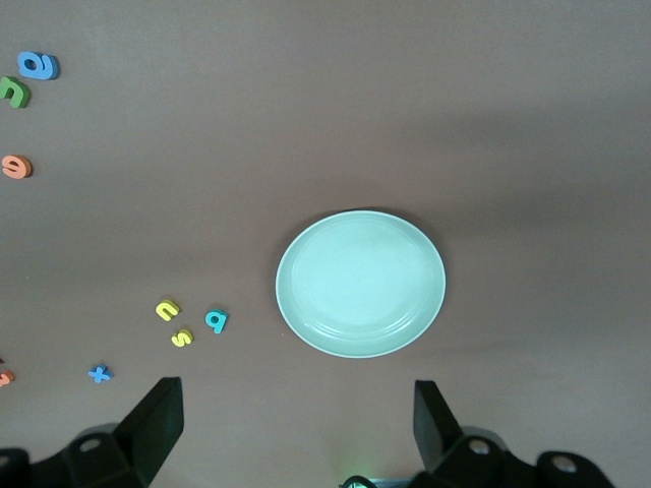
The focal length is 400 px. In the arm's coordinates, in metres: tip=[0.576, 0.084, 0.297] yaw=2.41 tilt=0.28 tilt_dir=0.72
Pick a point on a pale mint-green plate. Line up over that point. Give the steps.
Pale mint-green plate: at (360, 279)
Going straight down, the gripper lands at: (324, 196)
Offset right in the picture ≈ 0.044 m
Offset up in the picture ≈ -0.104 m
Picture right, in the arm's axes = (cos(yaw), sin(yaw)) = (cos(2.41), sin(2.41)) = (-0.744, 0.668)
Picture up, in the arm's axes = (-sin(yaw), cos(yaw)) = (-0.668, -0.744)
Move = offset right × picture right + offset up × picture up = 0.044 × (-0.744, 0.668) + (-0.104) × (-0.668, -0.744) = (0.037, 0.107) m
New position = tip + move = (0.576, 0.084) + (0.037, 0.107) = (0.613, 0.191) m
Length of the move = √(0.037² + 0.107²) = 0.113 m
Lined up to begin with (within 0.02 m)? 0.113 ≥ 0.02, so no
